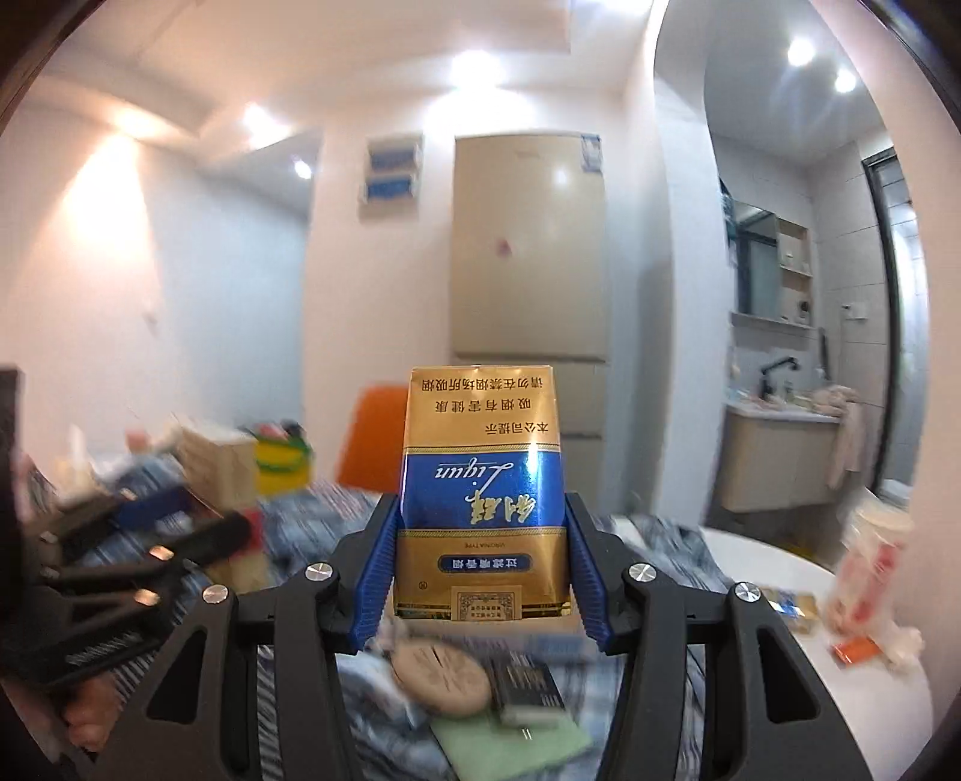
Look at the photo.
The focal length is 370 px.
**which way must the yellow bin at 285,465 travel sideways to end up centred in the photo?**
right

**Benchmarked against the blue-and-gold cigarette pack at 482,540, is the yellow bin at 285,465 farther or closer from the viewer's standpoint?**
farther

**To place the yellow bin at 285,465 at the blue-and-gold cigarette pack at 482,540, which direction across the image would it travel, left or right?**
right

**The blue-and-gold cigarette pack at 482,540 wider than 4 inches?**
no

